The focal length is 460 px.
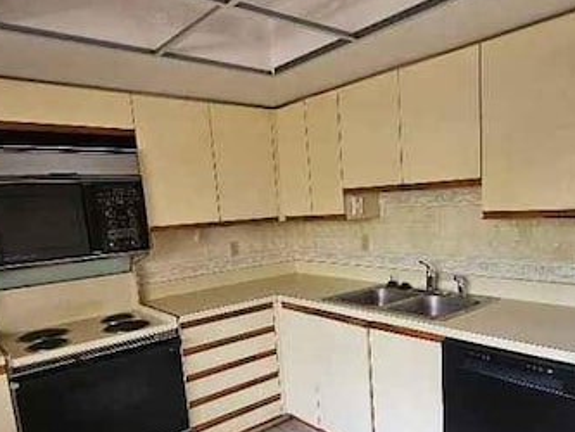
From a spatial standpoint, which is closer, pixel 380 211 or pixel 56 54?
pixel 56 54

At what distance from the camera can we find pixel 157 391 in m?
2.37

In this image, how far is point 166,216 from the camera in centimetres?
276

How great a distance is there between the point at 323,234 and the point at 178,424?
1.61m

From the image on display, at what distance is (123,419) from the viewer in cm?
225

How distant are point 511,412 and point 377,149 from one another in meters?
1.46

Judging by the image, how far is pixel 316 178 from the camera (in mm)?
2915

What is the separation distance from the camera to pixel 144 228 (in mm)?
2631

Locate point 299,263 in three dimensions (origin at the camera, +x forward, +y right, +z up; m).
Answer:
(3.62, 0.11, -0.40)

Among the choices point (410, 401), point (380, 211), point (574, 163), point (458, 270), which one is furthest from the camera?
point (380, 211)

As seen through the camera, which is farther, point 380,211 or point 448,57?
point 380,211

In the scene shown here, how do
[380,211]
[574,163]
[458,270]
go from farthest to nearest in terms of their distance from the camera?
[380,211] > [458,270] > [574,163]

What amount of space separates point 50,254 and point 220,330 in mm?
936

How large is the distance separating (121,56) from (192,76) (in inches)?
16.7

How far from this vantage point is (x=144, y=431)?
2.32 metres

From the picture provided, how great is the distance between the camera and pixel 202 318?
2577mm

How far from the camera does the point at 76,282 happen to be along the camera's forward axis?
2638 mm

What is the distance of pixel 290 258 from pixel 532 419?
7.63 ft

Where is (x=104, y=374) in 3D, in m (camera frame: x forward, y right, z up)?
(2.20, -0.86, -0.77)

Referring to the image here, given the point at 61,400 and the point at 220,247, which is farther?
the point at 220,247

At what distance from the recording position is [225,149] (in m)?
3.01

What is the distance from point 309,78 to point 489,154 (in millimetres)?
1096

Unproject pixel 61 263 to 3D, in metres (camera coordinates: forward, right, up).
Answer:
(2.50, -1.16, -0.27)
